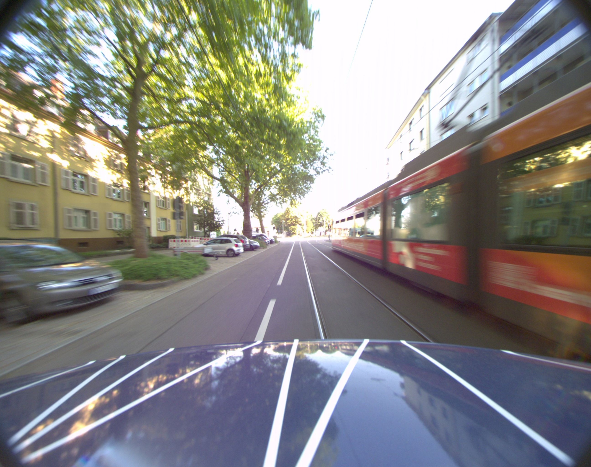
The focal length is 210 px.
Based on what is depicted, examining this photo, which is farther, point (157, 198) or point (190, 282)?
point (157, 198)

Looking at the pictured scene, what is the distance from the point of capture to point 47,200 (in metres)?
14.6

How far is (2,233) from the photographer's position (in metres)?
12.3

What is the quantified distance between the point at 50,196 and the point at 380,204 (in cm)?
2177

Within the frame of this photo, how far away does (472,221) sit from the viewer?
331cm

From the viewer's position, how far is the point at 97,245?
710 inches

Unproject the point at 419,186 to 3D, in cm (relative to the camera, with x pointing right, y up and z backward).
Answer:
(284, 112, -478)

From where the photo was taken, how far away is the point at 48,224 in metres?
14.6

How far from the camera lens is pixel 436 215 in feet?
13.9

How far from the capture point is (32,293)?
3805 millimetres

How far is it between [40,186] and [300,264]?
61.3ft

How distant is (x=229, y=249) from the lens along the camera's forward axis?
1527 centimetres

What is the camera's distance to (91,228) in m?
17.5

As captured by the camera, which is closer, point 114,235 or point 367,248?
point 367,248

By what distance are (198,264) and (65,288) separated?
4.86 meters

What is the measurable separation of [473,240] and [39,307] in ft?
25.1

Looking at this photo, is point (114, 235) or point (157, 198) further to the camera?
point (157, 198)

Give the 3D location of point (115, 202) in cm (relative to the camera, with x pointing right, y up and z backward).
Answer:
(-1742, 320, -1995)

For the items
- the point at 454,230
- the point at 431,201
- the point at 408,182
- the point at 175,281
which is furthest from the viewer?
the point at 175,281

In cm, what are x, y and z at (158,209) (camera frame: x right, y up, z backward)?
(-1734, 330, -2602)

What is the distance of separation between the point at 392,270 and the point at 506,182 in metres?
3.95

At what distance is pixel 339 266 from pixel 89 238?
20.8m

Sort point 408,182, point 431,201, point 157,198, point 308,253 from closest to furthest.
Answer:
point 431,201, point 408,182, point 308,253, point 157,198
